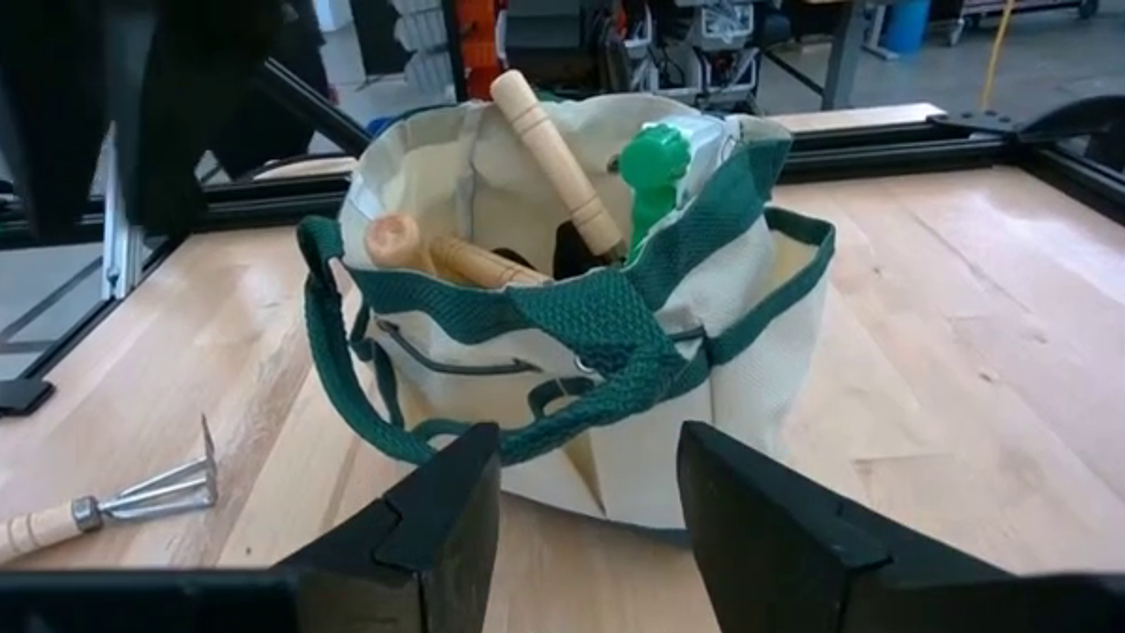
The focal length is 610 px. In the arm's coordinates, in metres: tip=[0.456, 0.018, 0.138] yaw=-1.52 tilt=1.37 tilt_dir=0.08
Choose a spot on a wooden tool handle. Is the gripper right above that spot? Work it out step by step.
Wooden tool handle: pixel (32, 532)
Where the gripper would land: below the image
Gap right in the image ≈ -0.243 m
Gap up in the image ≈ 0.095 m
Image right, in the arm's axes = (cos(yaw), sin(yaw)) = (cos(-1.52), sin(-1.52)) = (0.051, -0.999)
Image up, in the arm's axes = (-sin(yaw), cos(yaw)) = (0.999, 0.051)
Move = gap right × image right + gap up × image up = -0.243 × (0.051, -0.999) + 0.095 × (0.999, 0.051) = (0.083, 0.248) m
Target = tip + move = (0.456, 0.018) + (0.083, 0.248) = (0.539, 0.266) m
Length of the move = √(0.083² + 0.248²) = 0.262 m
Lined up (within 0.02 m)? 0.262 ≥ 0.02, so no
